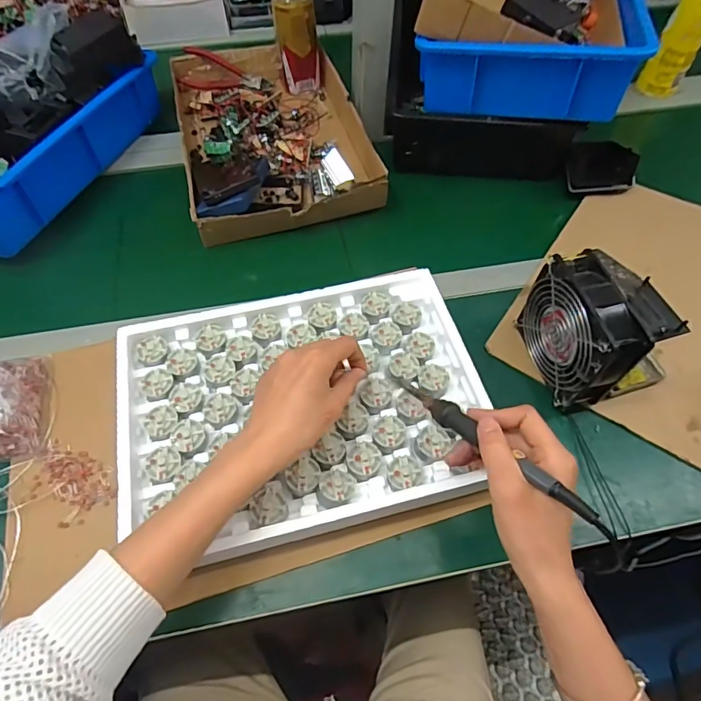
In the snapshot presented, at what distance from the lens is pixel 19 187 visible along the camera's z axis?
0.585 meters

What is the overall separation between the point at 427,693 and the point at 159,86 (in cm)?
100.6

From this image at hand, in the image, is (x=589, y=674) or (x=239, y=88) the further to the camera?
(x=239, y=88)

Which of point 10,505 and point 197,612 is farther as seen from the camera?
point 10,505

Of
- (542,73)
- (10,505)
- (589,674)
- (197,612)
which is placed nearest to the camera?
(589,674)

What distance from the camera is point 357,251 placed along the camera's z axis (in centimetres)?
76.5

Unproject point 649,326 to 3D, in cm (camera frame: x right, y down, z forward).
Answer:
(33.5, -2.7, 53.8)

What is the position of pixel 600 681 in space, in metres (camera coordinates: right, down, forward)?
(0.168, 0.223, 0.322)

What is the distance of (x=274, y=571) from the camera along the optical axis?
42.4cm

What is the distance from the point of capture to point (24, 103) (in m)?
0.659

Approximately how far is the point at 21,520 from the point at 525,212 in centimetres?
75.0

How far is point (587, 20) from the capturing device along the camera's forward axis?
2.364 ft

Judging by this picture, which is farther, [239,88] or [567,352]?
[239,88]

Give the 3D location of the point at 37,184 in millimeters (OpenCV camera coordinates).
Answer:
(-404, -214, 610)

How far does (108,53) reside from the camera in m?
0.711

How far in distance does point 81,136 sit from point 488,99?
1.811 ft

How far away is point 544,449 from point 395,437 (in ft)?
0.456

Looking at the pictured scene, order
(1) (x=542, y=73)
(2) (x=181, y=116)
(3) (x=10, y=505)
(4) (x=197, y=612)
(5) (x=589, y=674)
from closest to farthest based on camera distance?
(5) (x=589, y=674)
(4) (x=197, y=612)
(3) (x=10, y=505)
(1) (x=542, y=73)
(2) (x=181, y=116)

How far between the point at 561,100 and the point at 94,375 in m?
0.656

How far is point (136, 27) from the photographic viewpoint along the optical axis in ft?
2.996

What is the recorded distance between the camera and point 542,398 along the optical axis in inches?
20.19

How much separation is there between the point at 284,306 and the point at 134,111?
1.567ft

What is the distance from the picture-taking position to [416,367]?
488 mm
